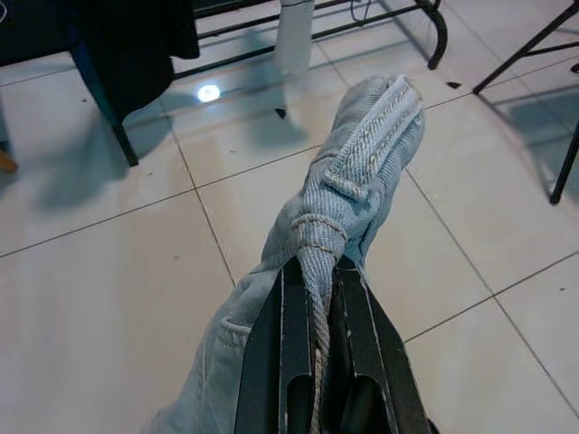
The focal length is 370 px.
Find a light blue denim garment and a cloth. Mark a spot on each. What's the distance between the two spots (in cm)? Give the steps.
Light blue denim garment: pixel (332, 219), depth ≈ 9.5 cm
Cloth: pixel (292, 51), depth ≈ 81.0 cm
Gap across the image ≈ 36.2 cm
Depth gap = 81.0 - 9.5 = 71.5 cm
Distance = √(gap across the image² + depth gap²) = √(36.2² + 71.5²) = 80.1 cm
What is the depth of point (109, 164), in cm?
96.6
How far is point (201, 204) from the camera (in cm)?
93.2
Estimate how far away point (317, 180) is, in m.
0.10
